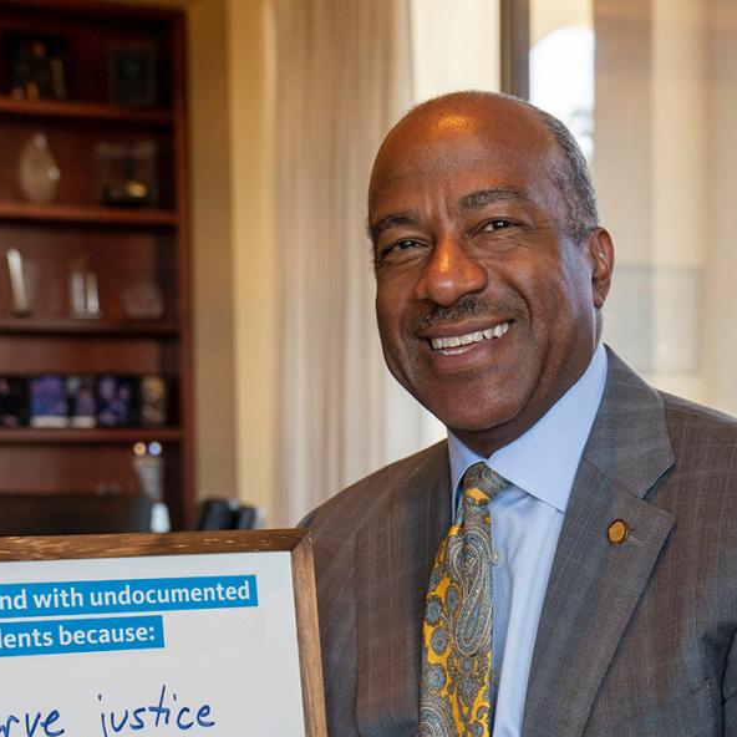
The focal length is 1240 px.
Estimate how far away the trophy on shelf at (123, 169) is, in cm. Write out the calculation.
Edges: (127, 141), (127, 207)
True span ≈ 26.6 cm
Apparent span = 207 − 141 = 66 px
Depth = focal length × true span / apparent span = 1240 × 26.6 / 66 = 499.8 cm
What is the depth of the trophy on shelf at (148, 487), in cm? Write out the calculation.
Edges: (146, 442), (155, 532)
True span ≈ 37.1 cm
Apparent span = √((155 − 146)² + (532 − 442)²) = 90 px
Depth = focal length × true span / apparent span = 1240 × 37.1 / 90 = 511.2 cm
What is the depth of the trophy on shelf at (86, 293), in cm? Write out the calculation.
Edges: (81, 259), (86, 320)
True span ≈ 24.5 cm
Apparent span = √((86 − 81)² + (320 − 259)²) = 61 px
Depth = focal length × true span / apparent span = 1240 × 24.5 / 61 = 498.0 cm
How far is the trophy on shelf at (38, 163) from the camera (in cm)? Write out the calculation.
Edges: (38, 131), (38, 204)
True span ≈ 28.5 cm
Apparent span = 204 − 131 = 73 px
Depth = focal length × true span / apparent span = 1240 × 28.5 / 73 = 484.1 cm
